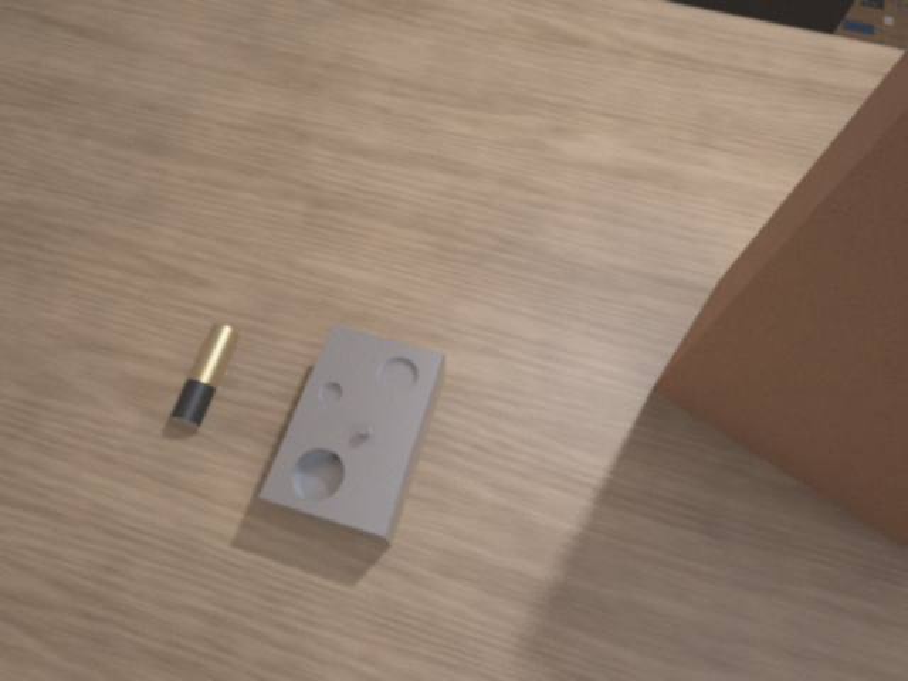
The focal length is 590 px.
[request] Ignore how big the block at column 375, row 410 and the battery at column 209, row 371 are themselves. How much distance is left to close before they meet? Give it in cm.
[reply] 4.9 centimetres
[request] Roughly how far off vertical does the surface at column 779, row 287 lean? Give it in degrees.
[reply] 0°
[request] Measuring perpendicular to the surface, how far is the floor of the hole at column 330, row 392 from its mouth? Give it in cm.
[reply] 0.4 centimetres
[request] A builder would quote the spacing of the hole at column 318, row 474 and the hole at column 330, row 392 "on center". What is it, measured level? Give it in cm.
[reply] 3.6 centimetres
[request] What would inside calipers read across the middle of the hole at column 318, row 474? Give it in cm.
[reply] 2.2 centimetres
